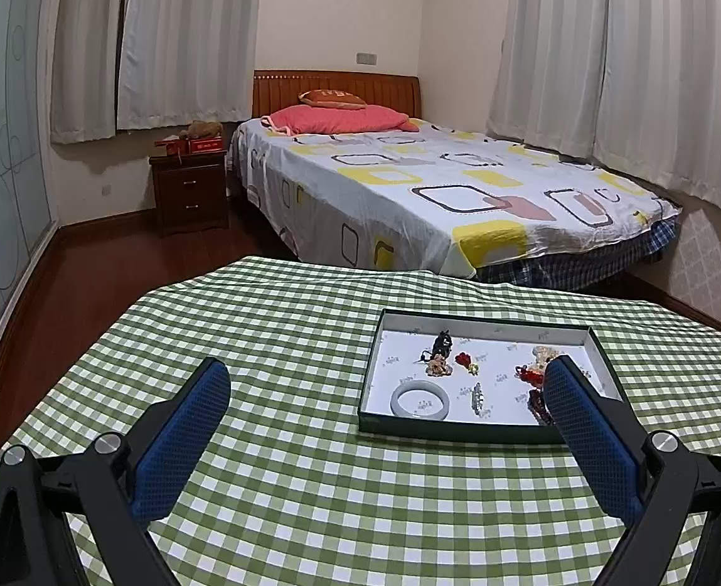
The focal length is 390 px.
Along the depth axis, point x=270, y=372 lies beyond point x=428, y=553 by 0.21 meters.
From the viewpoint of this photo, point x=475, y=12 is 2.12 meters away.
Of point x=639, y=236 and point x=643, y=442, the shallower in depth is point x=643, y=442.
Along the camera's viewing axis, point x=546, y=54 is 1.65 meters out.
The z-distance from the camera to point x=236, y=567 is 0.26 meters.
